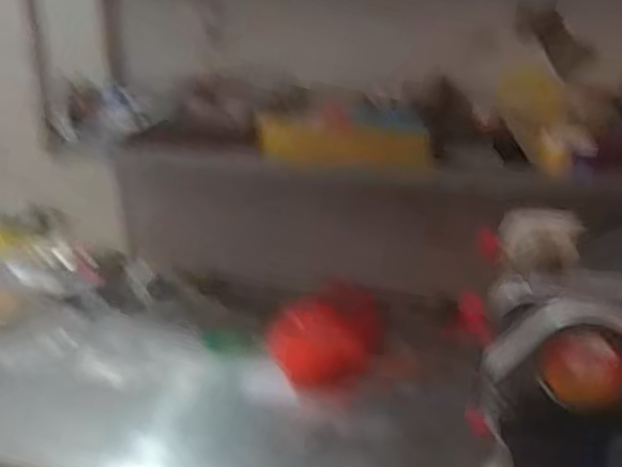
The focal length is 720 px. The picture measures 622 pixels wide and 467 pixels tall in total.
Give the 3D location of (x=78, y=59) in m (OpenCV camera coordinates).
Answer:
(-0.524, -0.388, 1.718)

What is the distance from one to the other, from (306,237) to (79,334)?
1.807 ft

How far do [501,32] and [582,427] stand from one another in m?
0.95

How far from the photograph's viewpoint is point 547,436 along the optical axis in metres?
0.97

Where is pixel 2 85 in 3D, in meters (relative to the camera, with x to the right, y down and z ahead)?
(-0.798, -0.378, 1.971)

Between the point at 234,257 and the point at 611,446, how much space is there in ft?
3.61

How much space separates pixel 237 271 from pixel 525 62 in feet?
2.75

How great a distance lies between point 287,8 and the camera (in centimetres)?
175.9

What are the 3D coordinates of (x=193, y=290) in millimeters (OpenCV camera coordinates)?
(-311, 158, 1942)

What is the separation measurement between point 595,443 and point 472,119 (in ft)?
2.25

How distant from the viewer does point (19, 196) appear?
210.1cm

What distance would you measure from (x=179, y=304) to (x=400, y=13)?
0.92 meters

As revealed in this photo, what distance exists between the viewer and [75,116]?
1.67 metres

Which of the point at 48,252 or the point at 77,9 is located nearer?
the point at 77,9

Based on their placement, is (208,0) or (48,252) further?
(48,252)

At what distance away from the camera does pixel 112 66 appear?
185.4 centimetres

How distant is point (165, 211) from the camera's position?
5.952ft

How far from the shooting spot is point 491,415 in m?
0.93

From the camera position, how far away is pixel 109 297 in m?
1.79

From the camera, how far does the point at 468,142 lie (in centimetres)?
141.2
